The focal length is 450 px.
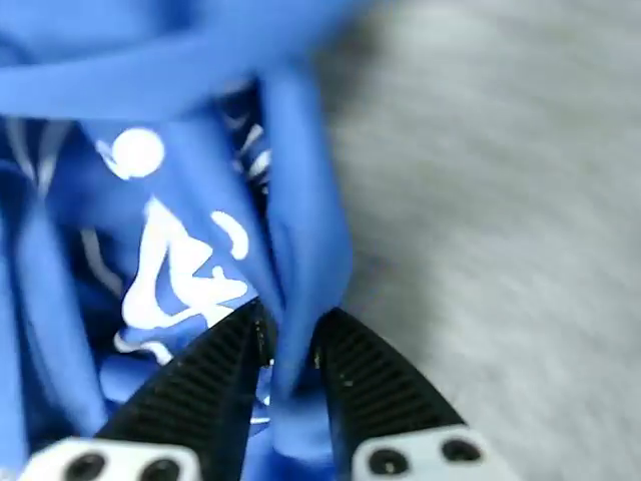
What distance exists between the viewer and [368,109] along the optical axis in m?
0.13

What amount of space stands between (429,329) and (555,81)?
0.304 ft

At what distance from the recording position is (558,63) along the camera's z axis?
128mm

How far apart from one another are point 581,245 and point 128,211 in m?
0.15

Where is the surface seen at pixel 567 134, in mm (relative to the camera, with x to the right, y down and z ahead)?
(77, -30, 137)

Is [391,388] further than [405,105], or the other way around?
[405,105]

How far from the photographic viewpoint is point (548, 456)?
0.652 ft

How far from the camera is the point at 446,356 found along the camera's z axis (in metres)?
0.18

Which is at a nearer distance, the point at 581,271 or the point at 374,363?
the point at 374,363

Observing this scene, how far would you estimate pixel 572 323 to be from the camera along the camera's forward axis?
0.17 m

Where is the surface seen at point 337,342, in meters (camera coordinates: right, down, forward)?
(0.007, 0.026, 0.109)

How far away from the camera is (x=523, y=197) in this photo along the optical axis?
0.15m

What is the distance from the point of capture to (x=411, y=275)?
0.16 metres

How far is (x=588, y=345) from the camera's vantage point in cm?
17.7

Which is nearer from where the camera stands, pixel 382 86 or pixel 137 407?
pixel 137 407

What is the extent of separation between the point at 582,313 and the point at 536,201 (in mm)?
54

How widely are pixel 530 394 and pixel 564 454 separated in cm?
4.0

